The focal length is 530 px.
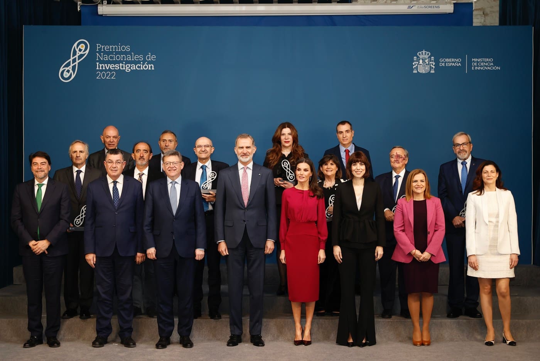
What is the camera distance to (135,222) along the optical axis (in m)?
4.54

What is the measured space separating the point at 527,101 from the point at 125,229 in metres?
4.96

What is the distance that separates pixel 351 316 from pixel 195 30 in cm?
398

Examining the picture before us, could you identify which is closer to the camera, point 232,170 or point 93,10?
point 232,170

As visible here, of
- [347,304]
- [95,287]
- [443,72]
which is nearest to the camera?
[347,304]

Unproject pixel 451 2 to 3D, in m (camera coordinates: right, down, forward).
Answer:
(2.41, -2.36, 7.11)

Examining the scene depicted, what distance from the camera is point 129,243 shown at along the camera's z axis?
14.7 ft

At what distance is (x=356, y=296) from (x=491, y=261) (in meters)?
1.29

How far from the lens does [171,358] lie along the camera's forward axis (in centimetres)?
420

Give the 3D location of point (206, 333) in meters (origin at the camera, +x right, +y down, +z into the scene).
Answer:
(-0.56, 1.35, 4.73)

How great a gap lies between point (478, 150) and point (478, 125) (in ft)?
1.01

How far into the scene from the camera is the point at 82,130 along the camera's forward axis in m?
6.54

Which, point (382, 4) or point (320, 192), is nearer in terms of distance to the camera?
point (320, 192)

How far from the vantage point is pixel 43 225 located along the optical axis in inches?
177

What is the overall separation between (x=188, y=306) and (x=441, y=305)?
242 cm

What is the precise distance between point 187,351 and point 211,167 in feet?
5.46

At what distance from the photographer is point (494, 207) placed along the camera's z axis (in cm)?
451

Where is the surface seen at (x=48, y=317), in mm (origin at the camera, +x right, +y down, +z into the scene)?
(-1873, 1158, 4520)

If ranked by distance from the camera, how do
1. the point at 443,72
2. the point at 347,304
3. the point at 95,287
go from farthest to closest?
the point at 443,72 → the point at 95,287 → the point at 347,304

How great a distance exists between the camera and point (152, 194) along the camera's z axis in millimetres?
4426

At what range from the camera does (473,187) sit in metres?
4.66

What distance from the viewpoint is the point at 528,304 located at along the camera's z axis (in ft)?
17.0

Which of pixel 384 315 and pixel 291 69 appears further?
pixel 291 69
